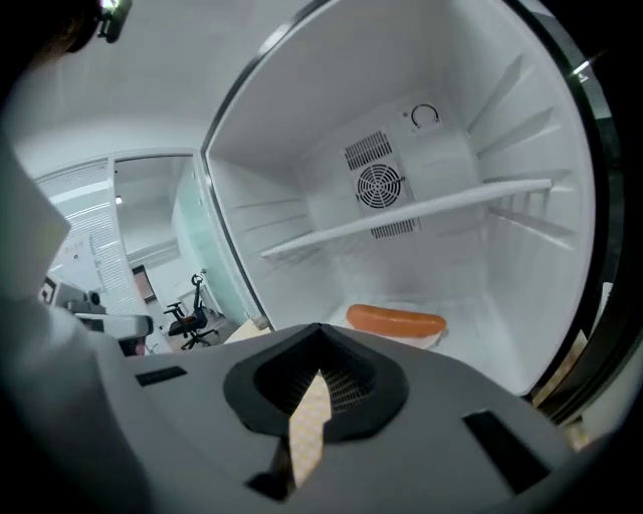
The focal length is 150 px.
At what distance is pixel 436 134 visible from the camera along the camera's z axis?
0.560 feet

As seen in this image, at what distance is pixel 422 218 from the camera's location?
23.9cm

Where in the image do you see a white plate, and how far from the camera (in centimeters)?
(427,339), 19.4 centimeters

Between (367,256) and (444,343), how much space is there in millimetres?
218

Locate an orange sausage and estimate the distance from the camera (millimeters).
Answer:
(395, 322), 220 millimeters

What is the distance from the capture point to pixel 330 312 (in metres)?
0.340

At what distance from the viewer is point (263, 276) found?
9.39 inches

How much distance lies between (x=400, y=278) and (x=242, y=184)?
35.1 centimetres

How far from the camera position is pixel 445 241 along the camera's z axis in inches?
8.94

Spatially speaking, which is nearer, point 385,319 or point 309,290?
point 385,319

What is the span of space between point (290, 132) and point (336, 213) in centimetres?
17.9

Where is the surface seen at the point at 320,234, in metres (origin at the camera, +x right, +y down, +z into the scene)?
(-0.003, -0.022, 0.170)

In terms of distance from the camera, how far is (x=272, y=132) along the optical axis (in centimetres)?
19.0

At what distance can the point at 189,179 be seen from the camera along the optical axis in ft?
4.415

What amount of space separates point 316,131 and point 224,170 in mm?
171

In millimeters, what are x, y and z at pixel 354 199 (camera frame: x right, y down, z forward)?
(62, -108, 289)

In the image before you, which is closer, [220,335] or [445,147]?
[445,147]

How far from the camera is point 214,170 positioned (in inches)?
7.52

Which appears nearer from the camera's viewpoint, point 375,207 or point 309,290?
point 375,207
